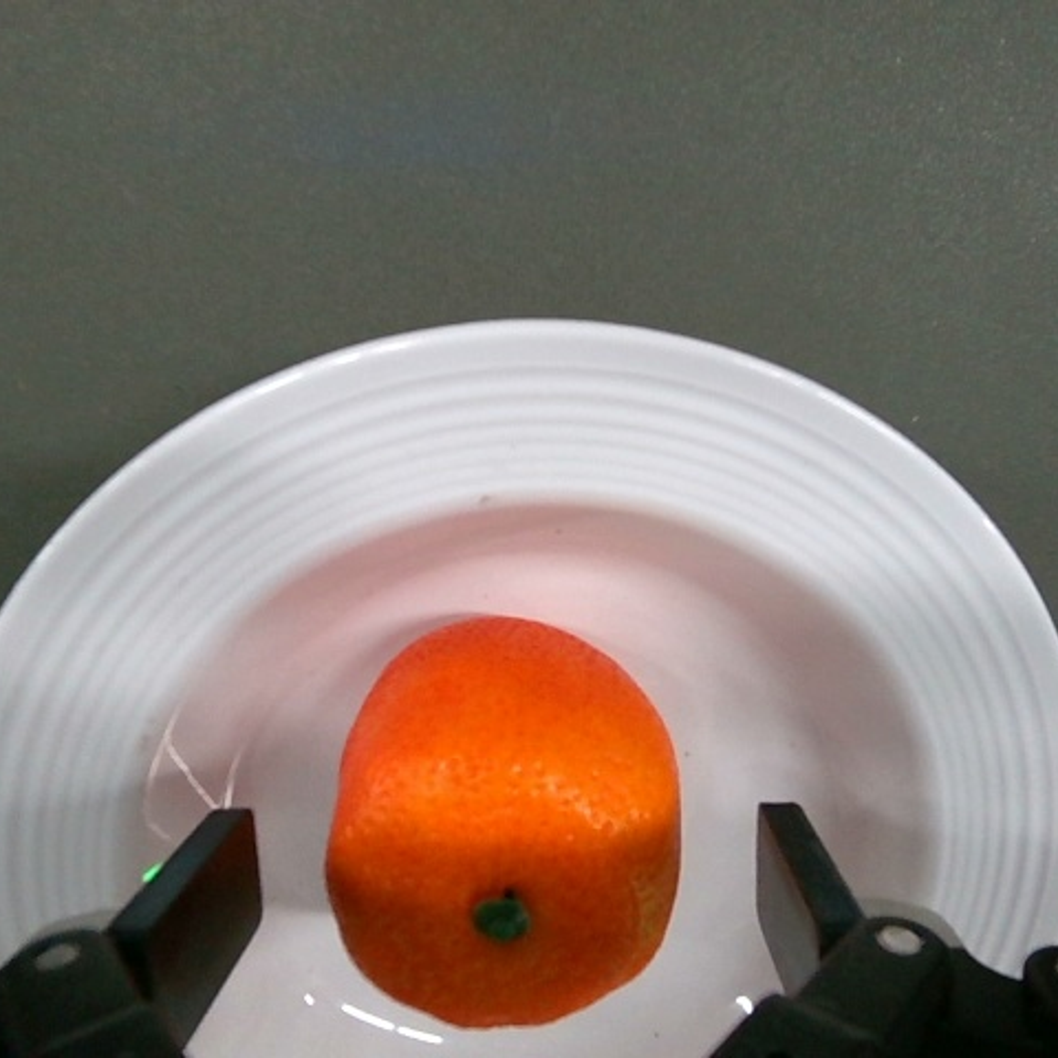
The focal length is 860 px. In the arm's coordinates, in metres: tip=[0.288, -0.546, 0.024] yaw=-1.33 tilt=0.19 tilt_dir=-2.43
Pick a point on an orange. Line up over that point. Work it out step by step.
Orange: at (501, 871)
Going straight down, the gripper lands at: (510, 861)
Error right in the image ≈ -0.002 m
Error up in the image ≈ 0.021 m
Image right, in the arm's axes = (cos(yaw), sin(yaw)) = (cos(-1.33), sin(-1.33)) = (0.238, -0.971)
Image up, in the arm's axes = (-sin(yaw), cos(yaw)) = (0.971, 0.238)
Move = error right × image right + error up × image up = -0.002 × (0.238, -0.971) + 0.021 × (0.971, 0.238) = (0.020, 0.007) m
Target = tip + move = (0.288, -0.546) + (0.020, 0.007) = (0.308, -0.539) m
Length of the move = √(0.020² + 0.007²) = 0.021 m
Lined up to begin with (within 0.02 m)? 0.021 ≥ 0.02, so no
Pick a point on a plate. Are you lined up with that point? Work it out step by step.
Plate: at (838, 638)
Going straight down, the gripper lands at: (510, 861)
Error right in the image ≈ 0.065 m
Error up in the image ≈ 0.041 m
Image right, in the arm's axes = (cos(yaw), sin(yaw)) = (cos(-1.33), sin(-1.33)) = (0.238, -0.971)
Image up, in the arm's axes = (-sin(yaw), cos(yaw)) = (0.971, 0.238)
Move = error right × image right + error up × image up = 0.065 × (0.238, -0.971) + 0.041 × (0.971, 0.238) = (0.055, -0.053) m
Target = tip + move = (0.288, -0.546) + (0.055, -0.053) = (0.343, -0.599) m
Length of the move = √(0.055² + (-0.053)²) = 0.076 m
Lined up (within 0.02 m)? 0.076 ≥ 0.02, so no
